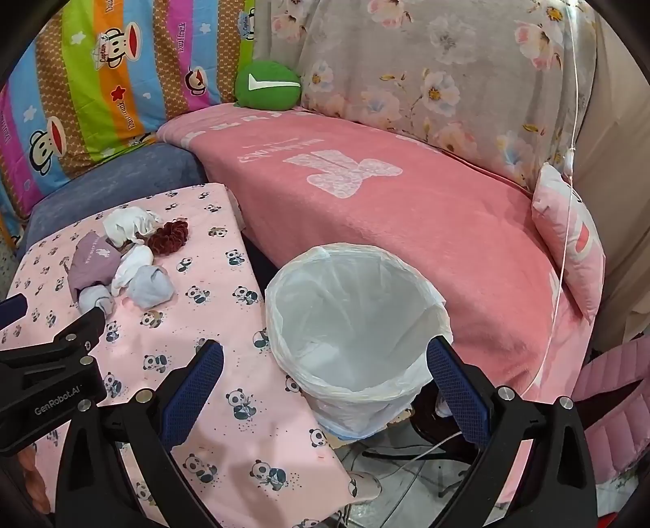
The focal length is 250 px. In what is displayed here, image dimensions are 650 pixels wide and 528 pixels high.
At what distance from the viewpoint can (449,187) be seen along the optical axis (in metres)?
0.571

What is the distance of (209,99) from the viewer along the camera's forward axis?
0.904 m

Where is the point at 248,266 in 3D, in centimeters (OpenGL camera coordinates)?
(-11.7, 1.1, -37.0)

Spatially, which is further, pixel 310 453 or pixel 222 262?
pixel 222 262

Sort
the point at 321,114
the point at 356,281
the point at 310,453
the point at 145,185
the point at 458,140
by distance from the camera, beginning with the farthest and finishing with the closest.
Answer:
1. the point at 321,114
2. the point at 458,140
3. the point at 145,185
4. the point at 356,281
5. the point at 310,453

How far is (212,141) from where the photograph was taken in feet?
2.134

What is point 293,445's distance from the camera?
0.204 meters

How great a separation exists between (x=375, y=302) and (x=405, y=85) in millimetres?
842

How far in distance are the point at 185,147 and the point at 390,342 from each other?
89.1cm

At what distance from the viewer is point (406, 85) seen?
725 mm

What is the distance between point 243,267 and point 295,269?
0.264 ft

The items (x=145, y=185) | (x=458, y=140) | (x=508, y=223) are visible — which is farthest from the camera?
(x=458, y=140)

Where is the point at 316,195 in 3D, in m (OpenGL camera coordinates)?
(-0.019, 0.146, -0.460)

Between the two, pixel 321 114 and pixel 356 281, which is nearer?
pixel 356 281

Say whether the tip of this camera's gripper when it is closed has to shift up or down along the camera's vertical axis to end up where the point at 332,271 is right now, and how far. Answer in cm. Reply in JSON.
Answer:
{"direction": "up", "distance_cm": 4.0}

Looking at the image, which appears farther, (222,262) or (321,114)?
(321,114)

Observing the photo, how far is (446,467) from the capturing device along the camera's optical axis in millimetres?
719

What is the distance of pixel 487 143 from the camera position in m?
0.667

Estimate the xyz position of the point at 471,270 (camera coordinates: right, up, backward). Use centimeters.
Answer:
(23.7, 0.5, -36.5)

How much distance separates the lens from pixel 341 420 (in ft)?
0.893

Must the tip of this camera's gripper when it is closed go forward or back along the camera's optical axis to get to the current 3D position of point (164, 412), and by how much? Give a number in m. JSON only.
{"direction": "back", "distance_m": 0.071}

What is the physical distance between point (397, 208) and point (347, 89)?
2.657ft

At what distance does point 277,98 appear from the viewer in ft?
3.299

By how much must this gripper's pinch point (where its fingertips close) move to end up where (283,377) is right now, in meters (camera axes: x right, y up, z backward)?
(-0.048, -0.077, -0.126)

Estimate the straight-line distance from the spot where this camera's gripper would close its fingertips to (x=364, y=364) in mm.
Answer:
384

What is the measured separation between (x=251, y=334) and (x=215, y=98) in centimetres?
121.6

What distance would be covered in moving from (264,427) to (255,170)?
0.505m
